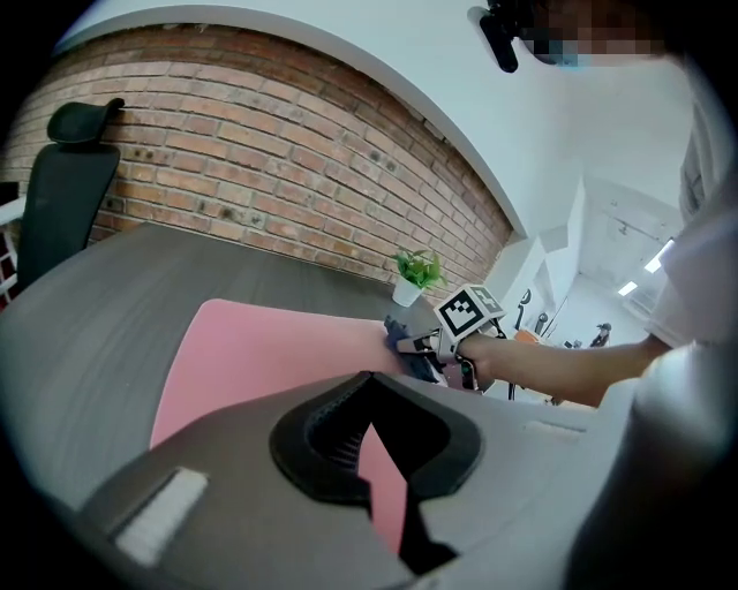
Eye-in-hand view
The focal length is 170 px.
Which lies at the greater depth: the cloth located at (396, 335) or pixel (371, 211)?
Pixel (371, 211), it's more distant.
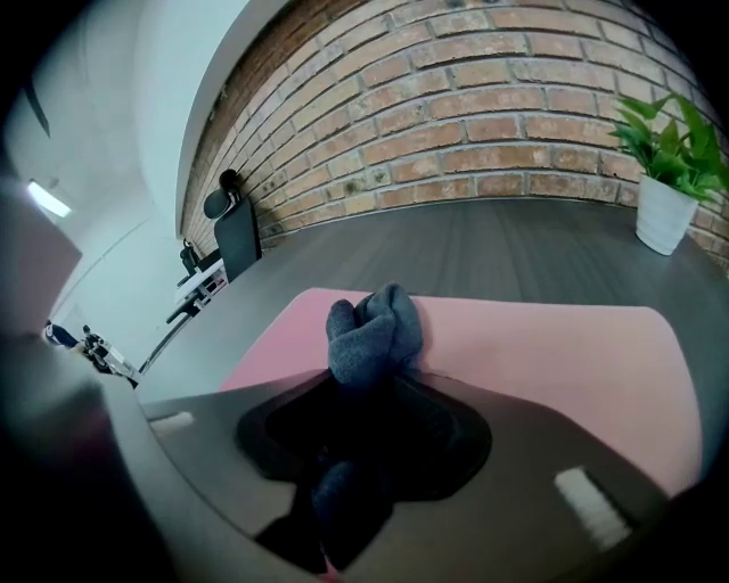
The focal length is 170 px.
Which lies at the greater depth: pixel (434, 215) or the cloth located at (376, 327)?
Pixel (434, 215), it's more distant.
